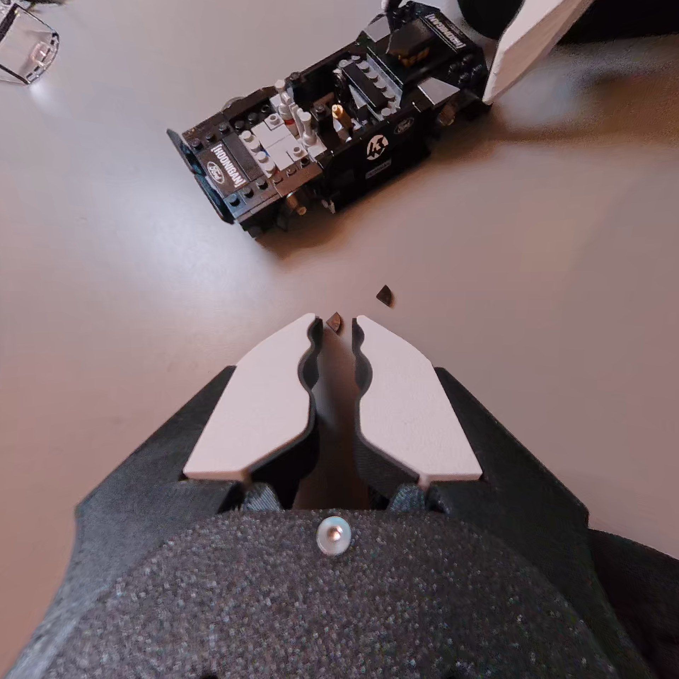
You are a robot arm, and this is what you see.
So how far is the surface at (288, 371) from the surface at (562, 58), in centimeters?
About 25.1 centimetres

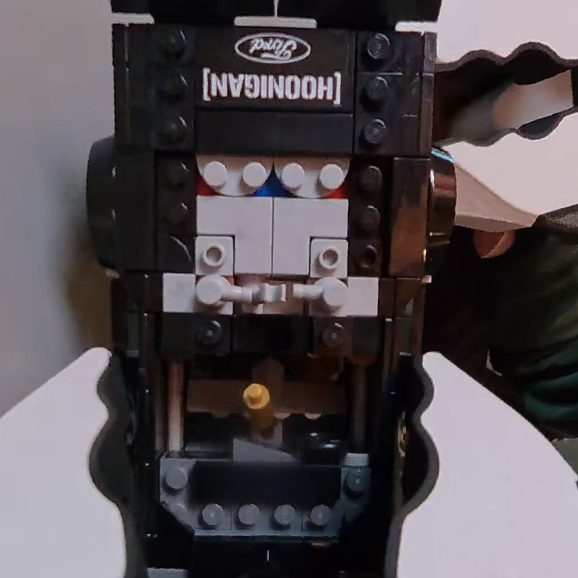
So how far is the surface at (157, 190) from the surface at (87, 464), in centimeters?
About 6.1 centimetres

